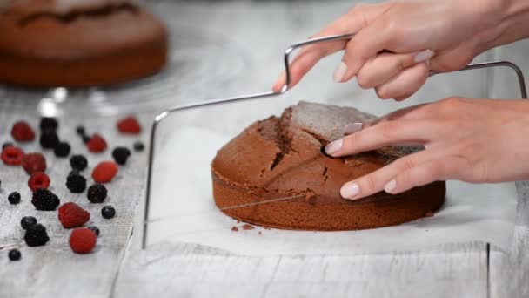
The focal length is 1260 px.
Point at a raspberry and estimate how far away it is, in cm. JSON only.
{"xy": [72, 215], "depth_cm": 105.2}
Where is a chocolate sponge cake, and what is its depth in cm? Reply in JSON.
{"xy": [311, 175], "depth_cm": 103.0}
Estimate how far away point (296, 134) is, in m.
1.062
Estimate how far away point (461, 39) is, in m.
1.035
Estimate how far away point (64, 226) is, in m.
1.057
